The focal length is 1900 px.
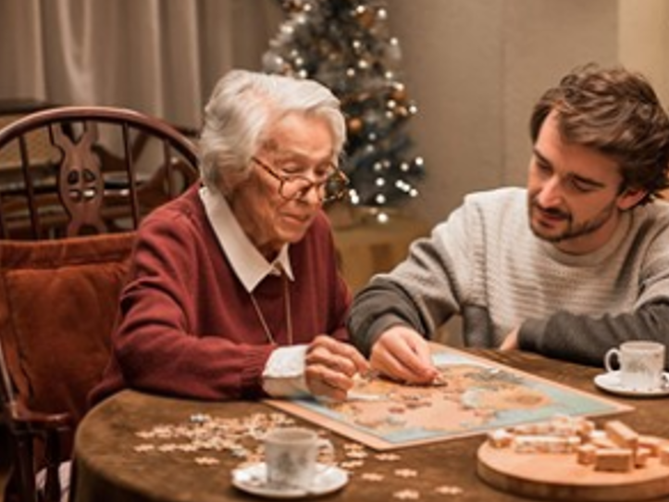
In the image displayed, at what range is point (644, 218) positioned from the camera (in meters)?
2.97

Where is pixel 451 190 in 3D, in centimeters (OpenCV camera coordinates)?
(33, -17, 543)

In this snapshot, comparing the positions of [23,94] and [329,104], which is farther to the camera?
[23,94]

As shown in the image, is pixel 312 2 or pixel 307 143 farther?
pixel 312 2

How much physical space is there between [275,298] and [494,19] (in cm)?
238

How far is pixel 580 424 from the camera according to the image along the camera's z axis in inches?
96.2

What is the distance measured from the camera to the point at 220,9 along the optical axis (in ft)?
18.0

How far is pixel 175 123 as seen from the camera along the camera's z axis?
544cm

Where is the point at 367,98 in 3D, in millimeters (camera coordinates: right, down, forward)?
(89, -408, 5082)

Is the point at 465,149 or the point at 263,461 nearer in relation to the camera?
the point at 263,461

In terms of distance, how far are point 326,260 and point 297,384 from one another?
0.43 m

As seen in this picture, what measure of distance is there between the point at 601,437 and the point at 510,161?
276 centimetres

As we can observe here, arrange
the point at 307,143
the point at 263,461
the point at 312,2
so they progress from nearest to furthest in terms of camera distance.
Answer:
the point at 263,461 → the point at 307,143 → the point at 312,2

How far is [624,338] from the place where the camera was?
112 inches

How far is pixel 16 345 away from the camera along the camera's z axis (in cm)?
318

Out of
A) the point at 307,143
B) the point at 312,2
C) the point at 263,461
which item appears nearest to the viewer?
the point at 263,461

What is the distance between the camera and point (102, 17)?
207 inches

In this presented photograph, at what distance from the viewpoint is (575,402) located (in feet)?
8.78

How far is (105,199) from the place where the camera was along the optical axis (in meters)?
4.14

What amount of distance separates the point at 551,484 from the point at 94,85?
325 centimetres

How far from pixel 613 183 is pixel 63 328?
964 mm

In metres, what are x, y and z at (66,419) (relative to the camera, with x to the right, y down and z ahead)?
(-0.41, 0.25, 2.89)

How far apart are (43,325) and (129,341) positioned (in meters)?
0.48
